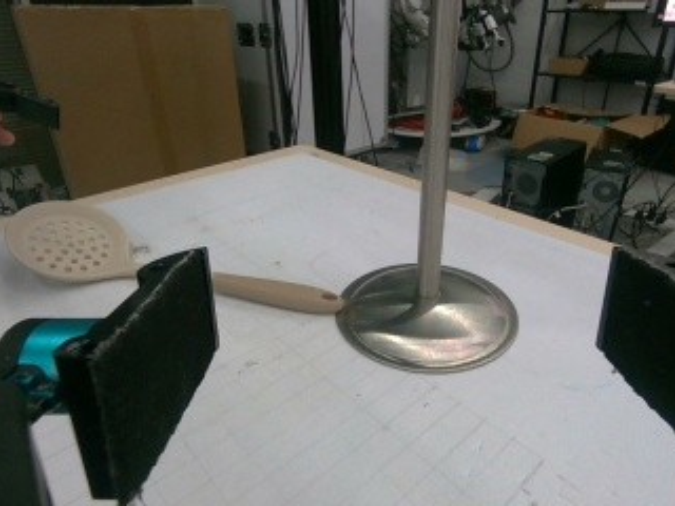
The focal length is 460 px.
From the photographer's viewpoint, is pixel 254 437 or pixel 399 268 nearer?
pixel 254 437

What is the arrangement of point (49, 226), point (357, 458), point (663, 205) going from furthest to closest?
point (663, 205), point (49, 226), point (357, 458)

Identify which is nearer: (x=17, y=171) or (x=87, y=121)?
(x=87, y=121)

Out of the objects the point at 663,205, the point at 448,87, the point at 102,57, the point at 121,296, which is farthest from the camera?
the point at 663,205

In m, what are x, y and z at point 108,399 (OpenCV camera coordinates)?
(-0.030, 0.020, 0.062)

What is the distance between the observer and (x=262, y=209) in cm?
58.3

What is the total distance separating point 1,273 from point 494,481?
0.485m

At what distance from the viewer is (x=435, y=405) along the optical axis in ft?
0.945

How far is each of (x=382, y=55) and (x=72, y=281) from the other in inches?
99.95

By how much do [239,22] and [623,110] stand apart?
2361 millimetres

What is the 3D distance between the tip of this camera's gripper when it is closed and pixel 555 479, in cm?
20.1

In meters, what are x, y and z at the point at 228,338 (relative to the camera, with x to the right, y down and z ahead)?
(-0.084, 0.066, 0.360)

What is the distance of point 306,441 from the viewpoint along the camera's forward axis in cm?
27.1

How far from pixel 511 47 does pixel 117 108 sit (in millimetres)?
2656

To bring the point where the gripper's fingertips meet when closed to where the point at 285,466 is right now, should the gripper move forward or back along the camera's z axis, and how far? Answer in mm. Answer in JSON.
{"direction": "forward", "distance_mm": 145}

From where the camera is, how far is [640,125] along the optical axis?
2225mm

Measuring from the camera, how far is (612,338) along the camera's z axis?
89 millimetres

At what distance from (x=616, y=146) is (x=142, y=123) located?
224.3 cm

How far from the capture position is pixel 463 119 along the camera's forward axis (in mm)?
3173

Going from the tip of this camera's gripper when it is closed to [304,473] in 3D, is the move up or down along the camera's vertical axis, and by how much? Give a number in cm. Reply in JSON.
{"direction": "down", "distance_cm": 11.5}

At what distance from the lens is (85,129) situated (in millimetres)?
1869

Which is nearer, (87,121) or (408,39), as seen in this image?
(87,121)

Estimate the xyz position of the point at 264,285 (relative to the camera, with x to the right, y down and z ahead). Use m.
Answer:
(-0.061, 0.028, 0.395)

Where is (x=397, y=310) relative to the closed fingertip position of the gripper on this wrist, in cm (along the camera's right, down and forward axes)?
(3.5, 4.0, 25.7)

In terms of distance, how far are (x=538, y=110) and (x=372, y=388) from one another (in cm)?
285.8

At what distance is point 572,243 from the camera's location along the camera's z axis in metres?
0.474

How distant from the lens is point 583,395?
11.37 inches
